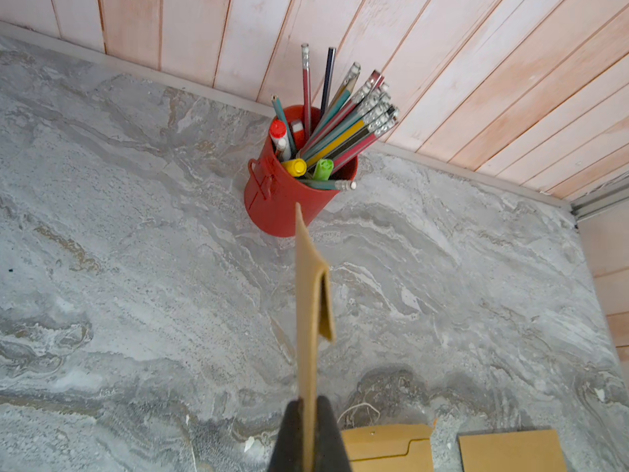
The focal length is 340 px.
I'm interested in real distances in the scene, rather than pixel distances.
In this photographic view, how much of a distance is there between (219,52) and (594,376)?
0.715 metres

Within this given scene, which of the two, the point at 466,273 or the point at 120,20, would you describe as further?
the point at 466,273

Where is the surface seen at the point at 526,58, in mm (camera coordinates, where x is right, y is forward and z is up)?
(277, 439, 219)

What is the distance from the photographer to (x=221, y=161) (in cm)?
41.2

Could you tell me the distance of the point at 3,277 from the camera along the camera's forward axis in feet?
0.957

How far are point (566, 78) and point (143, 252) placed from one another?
579mm

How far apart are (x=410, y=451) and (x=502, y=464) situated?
0.134m

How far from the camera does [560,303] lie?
1.895 ft

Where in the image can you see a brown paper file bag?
(310, 309)

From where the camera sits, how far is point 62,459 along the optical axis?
271 millimetres

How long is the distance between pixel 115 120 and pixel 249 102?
173 mm

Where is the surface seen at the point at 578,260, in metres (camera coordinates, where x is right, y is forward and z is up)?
(0.491, 0.642, -0.041)

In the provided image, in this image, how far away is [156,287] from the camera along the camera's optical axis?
33.7 centimetres

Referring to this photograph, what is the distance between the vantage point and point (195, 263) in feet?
1.180

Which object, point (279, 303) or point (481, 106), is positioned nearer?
point (279, 303)

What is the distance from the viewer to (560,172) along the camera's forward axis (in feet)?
2.127

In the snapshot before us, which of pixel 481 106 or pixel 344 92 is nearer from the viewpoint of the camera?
pixel 344 92

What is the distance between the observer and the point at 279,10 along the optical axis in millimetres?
381
